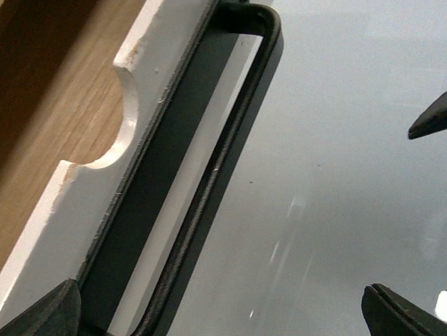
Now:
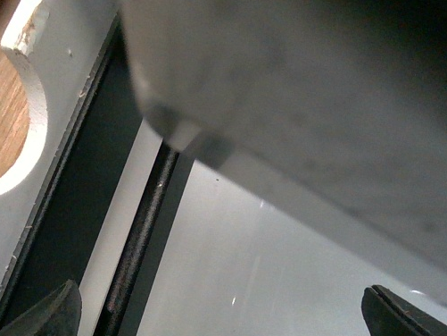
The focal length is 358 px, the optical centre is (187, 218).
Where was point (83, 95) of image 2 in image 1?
[161, 101]
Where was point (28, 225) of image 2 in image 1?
[118, 192]
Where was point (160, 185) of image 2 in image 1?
[215, 169]
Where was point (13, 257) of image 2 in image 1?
[106, 214]
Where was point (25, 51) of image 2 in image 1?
[130, 69]
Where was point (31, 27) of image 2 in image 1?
[135, 52]
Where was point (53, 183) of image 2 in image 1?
[136, 164]
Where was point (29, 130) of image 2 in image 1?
[123, 125]
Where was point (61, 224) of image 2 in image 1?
[139, 195]
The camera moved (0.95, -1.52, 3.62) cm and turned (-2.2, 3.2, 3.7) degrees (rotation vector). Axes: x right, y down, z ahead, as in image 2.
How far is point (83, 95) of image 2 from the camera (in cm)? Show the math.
In image 1: (161, 101)
Lens distortion: small
Corrected for the turn = (161, 101) rotated by (2.2, -3.2, -3.7) degrees = (132, 87)
Shift in x = 132 - 83 = 49 px
Pixels from centre = 132 - 187 = -55 px
Depth = (focal length * move right - pixels from centre * move ahead) / shift = (358 * 0.95 - (-55) * 3.62) / 49 = (340.1 - (-199.1)) / 49 = 539.2 / 49 = 11.0 cm
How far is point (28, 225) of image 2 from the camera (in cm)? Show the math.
In image 1: (118, 192)
Lens distortion: small
Corrected for the turn = (118, 192) rotated by (2.2, -3.2, -3.7) degrees = (95, 183)
Shift in x = 95 - 28 = 67 px
Pixels from centre = 95 - 187 = -92 px
Depth = (focal length * move right - pixels from centre * move ahead) / shift = (358 * 0.95 - (-92) * 3.62) / 67 = (340.1 - (-333.04)) / 67 = 673.14 / 67 = 10.0 cm
